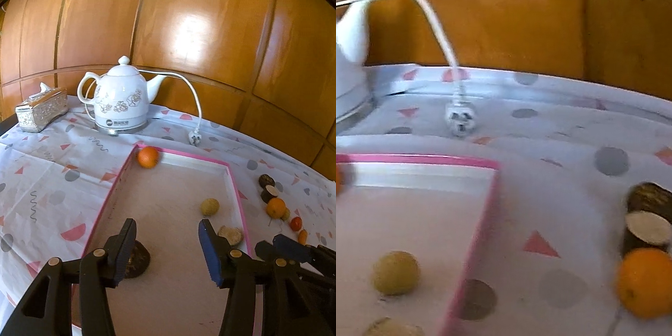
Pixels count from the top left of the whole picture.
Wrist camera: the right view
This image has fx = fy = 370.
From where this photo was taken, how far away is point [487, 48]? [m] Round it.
around 0.48 m
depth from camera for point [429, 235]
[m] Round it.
around 0.25 m
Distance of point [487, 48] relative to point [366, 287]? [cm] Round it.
around 37 cm
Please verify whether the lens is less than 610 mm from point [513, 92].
yep
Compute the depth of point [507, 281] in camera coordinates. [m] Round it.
around 0.22 m
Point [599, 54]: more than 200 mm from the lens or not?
yep
